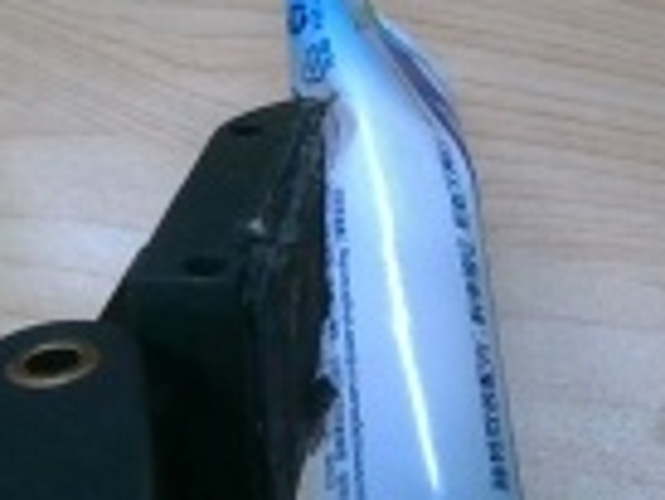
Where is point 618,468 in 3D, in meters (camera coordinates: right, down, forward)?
(0.051, 0.038, 0.186)

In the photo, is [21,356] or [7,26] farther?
[7,26]

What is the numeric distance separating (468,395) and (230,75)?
0.113m

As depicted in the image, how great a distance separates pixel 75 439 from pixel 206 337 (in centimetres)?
1.3

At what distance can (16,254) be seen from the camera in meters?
0.215

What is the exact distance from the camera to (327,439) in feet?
0.491

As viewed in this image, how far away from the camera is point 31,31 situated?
244 millimetres

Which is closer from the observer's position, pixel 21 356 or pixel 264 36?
pixel 21 356

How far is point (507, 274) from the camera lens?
20.7cm

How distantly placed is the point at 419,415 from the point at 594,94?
4.30 inches

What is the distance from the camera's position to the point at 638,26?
236 millimetres

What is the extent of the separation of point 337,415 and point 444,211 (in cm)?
3.6

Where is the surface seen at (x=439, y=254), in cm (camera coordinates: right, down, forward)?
(1.6, 0.1, 15.9)

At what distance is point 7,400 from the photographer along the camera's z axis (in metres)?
0.068

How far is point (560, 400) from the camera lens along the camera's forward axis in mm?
193

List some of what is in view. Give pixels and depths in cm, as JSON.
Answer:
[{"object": "toothpaste tube", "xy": [410, 371], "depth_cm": 14.9}]

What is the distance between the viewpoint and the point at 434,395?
0.483 ft
